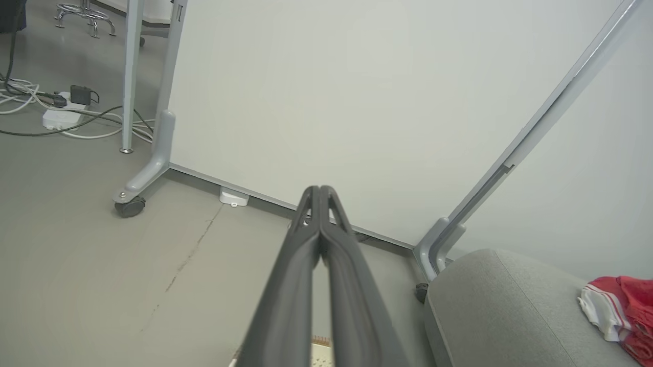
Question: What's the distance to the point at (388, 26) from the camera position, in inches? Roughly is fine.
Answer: Maybe 23 in.

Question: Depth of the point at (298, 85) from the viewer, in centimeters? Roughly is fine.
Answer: It's 66 cm away.

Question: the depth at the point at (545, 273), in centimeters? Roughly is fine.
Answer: The depth is 57 cm.

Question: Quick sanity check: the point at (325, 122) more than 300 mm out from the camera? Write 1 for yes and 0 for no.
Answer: 1

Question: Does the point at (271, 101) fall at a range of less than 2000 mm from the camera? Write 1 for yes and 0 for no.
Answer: 1

